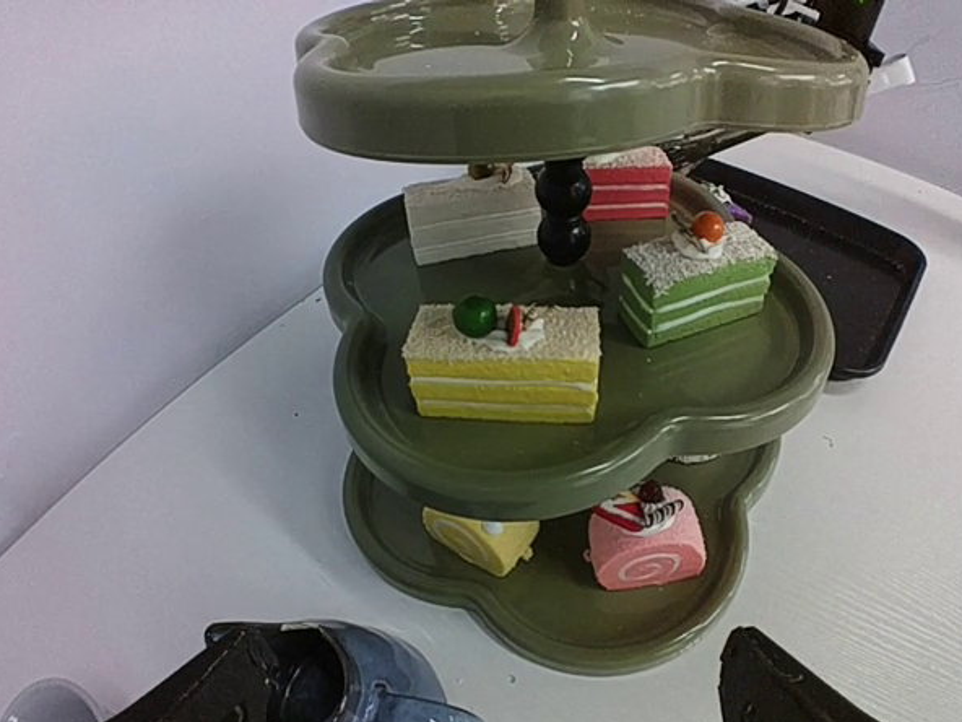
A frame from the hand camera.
In pixel coordinates where y counts downward from the top row, which of the pink cake near [645, 543] or the jug has the larger y value? -> The jug.
If we want the jug and the green cake near [688, 285] less likely to touch, which way should the jug be nudged sideways in the picture, left or right? -> Left.
Would a rule saying the gripper must be to the left of the pink cake near [645, 543], in the camera's view, be satisfied? -> Yes.
On a mirror-reversed display of this view, which side of the jug would the green cake near [688, 285] show up on, left or right? -> Left.
With a barrier placed midway between the pink cake near [645, 543] and the yellow cake near [489, 545], which side of it in the image, left or right, would the arm reach to grab the yellow cake near [489, 545]? -> Left.
